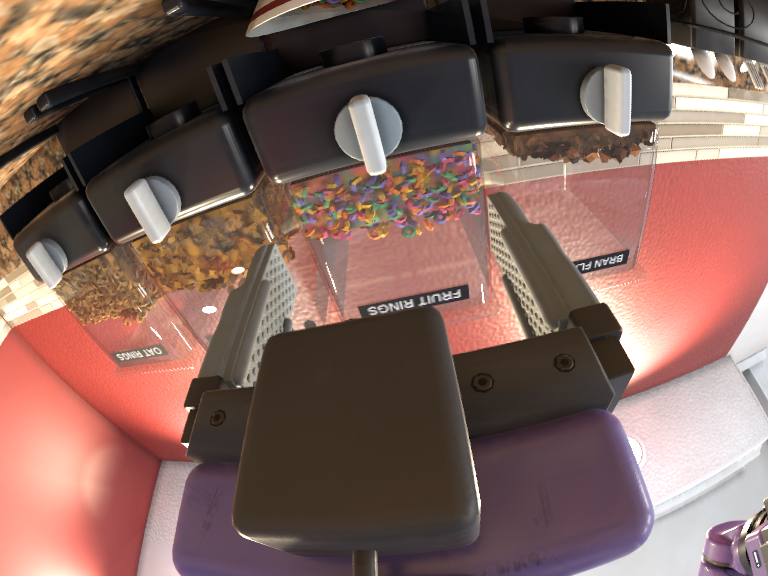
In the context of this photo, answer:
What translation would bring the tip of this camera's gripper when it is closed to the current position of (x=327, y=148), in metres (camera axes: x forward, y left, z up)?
(0.060, 0.037, 0.071)

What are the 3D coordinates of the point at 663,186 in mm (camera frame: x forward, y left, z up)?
(484, -507, 184)

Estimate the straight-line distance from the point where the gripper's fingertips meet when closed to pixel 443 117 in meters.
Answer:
0.11

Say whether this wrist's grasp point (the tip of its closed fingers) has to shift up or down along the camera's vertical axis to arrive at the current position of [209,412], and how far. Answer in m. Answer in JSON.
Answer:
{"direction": "down", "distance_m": 0.051}

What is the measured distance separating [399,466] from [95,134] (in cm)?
50.9

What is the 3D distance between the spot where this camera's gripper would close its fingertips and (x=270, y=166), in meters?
0.12

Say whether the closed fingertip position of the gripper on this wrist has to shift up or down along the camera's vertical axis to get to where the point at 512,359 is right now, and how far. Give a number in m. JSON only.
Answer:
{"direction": "down", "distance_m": 0.035}

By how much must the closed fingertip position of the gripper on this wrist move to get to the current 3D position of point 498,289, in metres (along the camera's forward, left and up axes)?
(0.469, -0.210, -0.023)

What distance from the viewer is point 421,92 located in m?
0.20

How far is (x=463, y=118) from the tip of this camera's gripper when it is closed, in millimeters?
114

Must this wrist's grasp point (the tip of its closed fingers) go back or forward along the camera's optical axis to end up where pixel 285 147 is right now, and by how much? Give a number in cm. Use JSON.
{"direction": "forward", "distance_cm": 5.7}

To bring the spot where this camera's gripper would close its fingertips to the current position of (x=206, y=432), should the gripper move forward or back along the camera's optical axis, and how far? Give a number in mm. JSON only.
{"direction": "back", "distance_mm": 85}

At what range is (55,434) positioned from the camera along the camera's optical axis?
0.73 metres

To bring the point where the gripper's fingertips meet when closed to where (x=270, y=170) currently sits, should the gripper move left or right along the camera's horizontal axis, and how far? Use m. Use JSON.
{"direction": "left", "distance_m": 0.078}

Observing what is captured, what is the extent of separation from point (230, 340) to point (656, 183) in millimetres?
684

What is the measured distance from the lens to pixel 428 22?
27.8 centimetres

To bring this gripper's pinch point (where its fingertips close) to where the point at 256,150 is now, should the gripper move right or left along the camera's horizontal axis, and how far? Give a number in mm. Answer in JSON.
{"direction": "left", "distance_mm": 88}

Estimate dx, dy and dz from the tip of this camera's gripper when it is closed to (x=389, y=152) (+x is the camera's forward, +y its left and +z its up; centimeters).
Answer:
(5.6, -0.3, 6.6)

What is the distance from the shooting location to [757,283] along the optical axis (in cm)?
66.2

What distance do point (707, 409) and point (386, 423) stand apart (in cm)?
142.1
